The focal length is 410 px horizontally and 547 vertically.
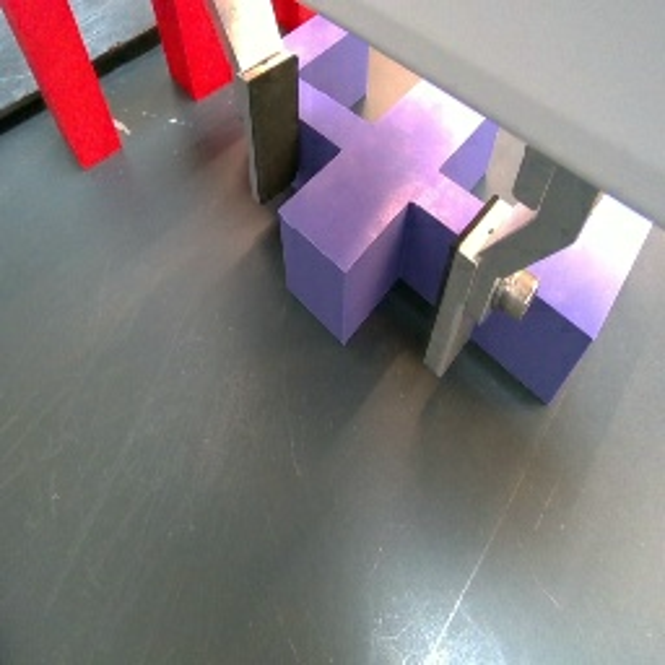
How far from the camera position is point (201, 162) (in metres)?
0.195

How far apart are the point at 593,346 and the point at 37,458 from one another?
0.633ft

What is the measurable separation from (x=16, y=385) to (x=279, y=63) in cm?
12.8

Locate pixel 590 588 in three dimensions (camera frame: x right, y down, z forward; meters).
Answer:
(0.074, 0.053, 0.112)

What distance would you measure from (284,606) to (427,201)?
104 millimetres

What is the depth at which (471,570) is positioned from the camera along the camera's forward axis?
114 mm

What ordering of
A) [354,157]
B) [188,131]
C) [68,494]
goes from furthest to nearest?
[188,131]
[354,157]
[68,494]

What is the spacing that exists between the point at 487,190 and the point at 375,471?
4.54 inches

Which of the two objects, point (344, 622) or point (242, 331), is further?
point (242, 331)

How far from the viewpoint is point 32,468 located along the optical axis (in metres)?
0.128

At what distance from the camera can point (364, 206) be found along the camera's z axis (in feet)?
0.447

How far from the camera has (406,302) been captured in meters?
0.157

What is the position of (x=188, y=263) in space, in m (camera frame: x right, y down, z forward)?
(-0.056, -0.022, 0.166)

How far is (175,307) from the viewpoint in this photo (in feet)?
0.511

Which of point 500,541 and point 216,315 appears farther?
point 216,315

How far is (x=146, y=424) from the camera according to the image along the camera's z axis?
134mm

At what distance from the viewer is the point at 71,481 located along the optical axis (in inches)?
4.96

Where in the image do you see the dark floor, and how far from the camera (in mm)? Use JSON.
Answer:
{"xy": [185, 468], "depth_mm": 128}
